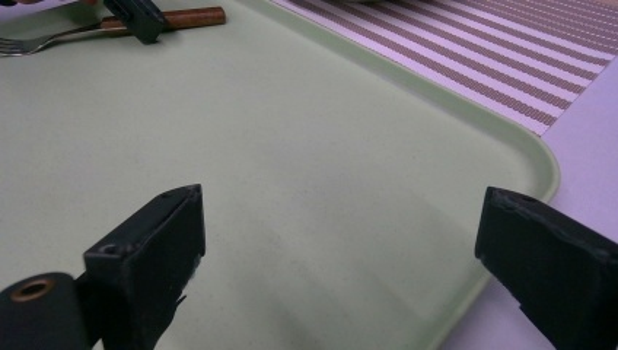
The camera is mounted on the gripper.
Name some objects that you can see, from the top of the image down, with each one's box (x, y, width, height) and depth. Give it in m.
striped placemat: [273, 0, 345, 134]; 0.235 m
green tray: [0, 0, 558, 350]; 0.162 m

